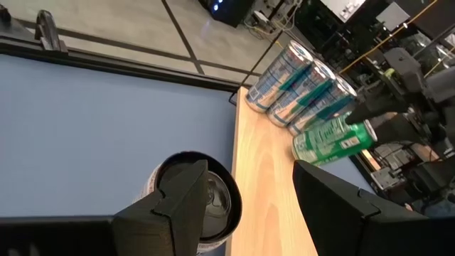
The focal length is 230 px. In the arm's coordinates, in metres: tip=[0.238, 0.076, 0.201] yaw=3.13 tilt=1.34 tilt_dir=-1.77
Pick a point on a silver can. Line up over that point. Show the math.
Silver can: at (220, 202)
Spot straight below the gripper: (211, 204)
Gap right in the image ~ 0.006 m
Gap up in the image ~ 0.003 m
Image right, in the arm's axes = (cos(yaw), sin(yaw)) = (cos(3.13), sin(3.13)) = (-1.000, 0.012)
Image up, in the arm's axes = (-sin(yaw), cos(yaw)) = (-0.012, -1.000)
Move = gap right * image right + gap up * image up = 0.006 * (-1.000, 0.012) + 0.003 * (-0.012, -1.000) = (-0.006, -0.003) m
New position = tip + move = (0.238, 0.076) + (-0.006, -0.003) = (0.232, 0.073) m
Length of the move = sqrt((-0.006)**2 + (-0.003)**2) = 0.007 m
Already lined up (within 0.02 m)? 0.007 < 0.02, so yes
